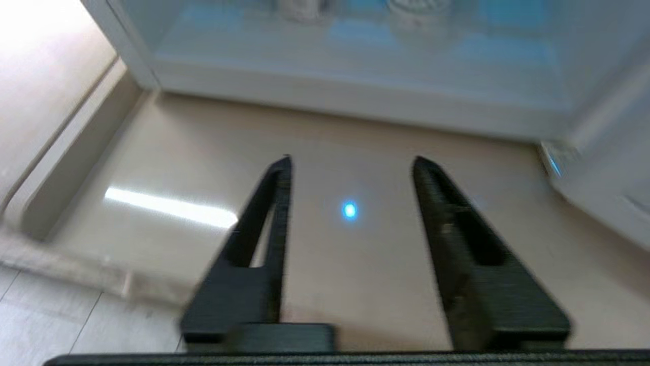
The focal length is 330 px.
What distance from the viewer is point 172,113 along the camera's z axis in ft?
1.025

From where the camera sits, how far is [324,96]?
0.264 metres

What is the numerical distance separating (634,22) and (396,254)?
7.51 inches

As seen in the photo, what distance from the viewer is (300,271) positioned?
0.772ft

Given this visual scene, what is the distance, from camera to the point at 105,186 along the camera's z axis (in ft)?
0.907

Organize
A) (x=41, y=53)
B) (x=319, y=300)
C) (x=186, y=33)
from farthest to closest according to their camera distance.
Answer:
1. (x=41, y=53)
2. (x=186, y=33)
3. (x=319, y=300)

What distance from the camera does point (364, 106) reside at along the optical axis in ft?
0.865

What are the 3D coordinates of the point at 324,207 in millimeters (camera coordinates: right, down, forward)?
(-2, 18, 258)

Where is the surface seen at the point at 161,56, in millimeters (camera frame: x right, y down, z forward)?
(-134, -103, 268)

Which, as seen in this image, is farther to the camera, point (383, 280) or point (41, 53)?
point (41, 53)

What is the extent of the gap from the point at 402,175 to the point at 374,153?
1.19 inches

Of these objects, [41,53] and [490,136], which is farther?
[41,53]

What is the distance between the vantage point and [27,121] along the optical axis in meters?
0.314

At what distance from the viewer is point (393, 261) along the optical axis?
0.236 metres

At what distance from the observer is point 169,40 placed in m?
0.272

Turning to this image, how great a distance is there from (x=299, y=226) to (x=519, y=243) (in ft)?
0.524

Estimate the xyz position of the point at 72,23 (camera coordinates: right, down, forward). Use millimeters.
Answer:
(-303, -192, 393)

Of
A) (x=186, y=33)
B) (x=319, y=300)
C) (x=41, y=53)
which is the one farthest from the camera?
(x=41, y=53)

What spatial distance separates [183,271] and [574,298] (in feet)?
0.883

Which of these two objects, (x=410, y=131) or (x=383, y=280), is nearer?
(x=383, y=280)

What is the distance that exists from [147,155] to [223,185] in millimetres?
80

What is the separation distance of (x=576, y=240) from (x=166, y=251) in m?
0.299

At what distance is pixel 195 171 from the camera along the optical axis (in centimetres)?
27.9
